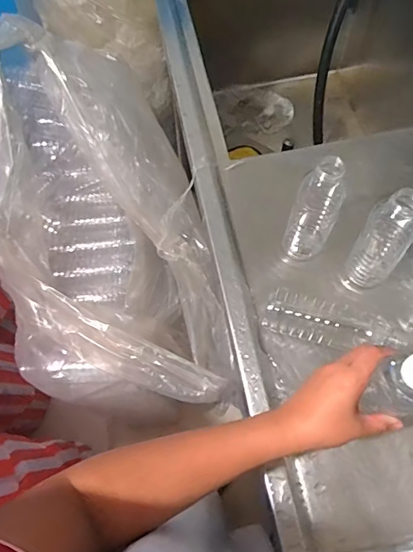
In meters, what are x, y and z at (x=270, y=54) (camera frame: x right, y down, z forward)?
(0.170, -0.592, 1.173)

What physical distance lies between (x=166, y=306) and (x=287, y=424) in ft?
1.323

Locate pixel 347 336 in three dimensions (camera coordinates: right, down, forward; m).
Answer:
(0.188, 0.081, 0.580)

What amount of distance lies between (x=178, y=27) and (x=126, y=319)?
0.557 metres

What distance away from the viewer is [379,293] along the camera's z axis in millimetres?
591

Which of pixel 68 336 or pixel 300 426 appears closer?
pixel 300 426

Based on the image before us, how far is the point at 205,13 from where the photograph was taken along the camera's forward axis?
3.344ft

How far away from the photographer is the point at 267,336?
56.7 centimetres

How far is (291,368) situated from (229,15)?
0.888 m

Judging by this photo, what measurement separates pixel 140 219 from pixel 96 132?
0.536 feet

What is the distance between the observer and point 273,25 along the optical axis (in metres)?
1.112

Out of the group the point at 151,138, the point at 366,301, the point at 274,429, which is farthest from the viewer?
the point at 151,138

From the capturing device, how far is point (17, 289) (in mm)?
703

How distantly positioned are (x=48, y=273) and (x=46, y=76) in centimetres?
32.8

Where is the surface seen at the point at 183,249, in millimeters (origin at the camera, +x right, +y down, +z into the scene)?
(-42, -48, 789)

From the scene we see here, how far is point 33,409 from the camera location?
132.1 cm

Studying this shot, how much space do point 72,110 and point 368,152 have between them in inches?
18.72

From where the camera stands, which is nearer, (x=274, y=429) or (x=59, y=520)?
(x=59, y=520)

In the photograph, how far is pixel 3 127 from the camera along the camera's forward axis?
0.698 metres

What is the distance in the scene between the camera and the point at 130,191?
78.6cm

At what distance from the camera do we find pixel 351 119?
1.178 metres

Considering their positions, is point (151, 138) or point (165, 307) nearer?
point (165, 307)

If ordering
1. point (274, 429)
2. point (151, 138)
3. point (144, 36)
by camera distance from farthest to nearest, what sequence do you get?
point (144, 36)
point (151, 138)
point (274, 429)
